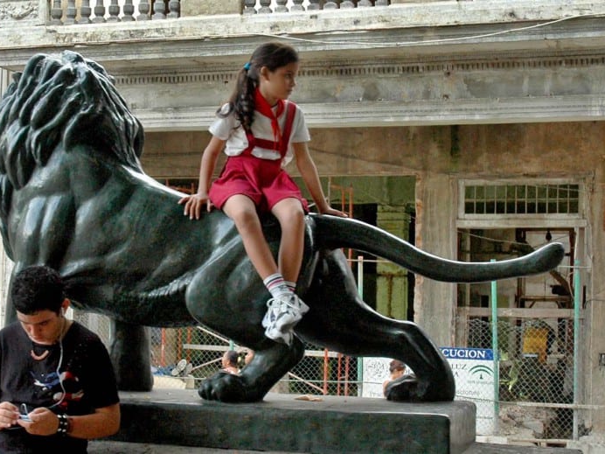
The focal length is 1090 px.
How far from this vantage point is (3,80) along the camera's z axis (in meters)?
13.0

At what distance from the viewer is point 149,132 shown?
1301 cm

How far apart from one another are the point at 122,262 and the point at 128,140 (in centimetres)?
59

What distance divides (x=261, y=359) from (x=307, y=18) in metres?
7.68

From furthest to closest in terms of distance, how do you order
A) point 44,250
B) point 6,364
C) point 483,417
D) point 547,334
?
point 547,334 → point 483,417 → point 44,250 → point 6,364

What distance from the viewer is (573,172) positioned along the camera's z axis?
11.9 meters

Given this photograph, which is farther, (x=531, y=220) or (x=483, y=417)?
(x=531, y=220)

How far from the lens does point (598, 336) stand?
11.5 m

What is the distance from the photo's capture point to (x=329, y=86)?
11.4 metres

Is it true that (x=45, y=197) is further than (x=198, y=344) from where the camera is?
No

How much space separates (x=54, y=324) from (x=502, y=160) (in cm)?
928

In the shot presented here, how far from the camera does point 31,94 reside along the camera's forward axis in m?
4.36

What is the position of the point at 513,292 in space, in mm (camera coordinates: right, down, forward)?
(2346, 728, 12064)

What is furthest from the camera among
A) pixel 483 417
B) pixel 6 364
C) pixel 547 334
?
pixel 547 334

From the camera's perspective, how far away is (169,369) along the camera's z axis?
11.7 meters

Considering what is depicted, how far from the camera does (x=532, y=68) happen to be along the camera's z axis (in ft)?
35.3

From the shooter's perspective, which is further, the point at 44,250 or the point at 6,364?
the point at 44,250

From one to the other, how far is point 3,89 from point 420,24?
5.26 meters

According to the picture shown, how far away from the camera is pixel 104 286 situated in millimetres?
4122

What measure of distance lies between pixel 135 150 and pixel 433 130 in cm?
825

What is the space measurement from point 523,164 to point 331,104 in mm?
2347

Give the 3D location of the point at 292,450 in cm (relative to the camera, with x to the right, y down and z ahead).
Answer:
(-3, 78, 378)

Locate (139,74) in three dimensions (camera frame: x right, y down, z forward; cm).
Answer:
(-180, -168, 1199)
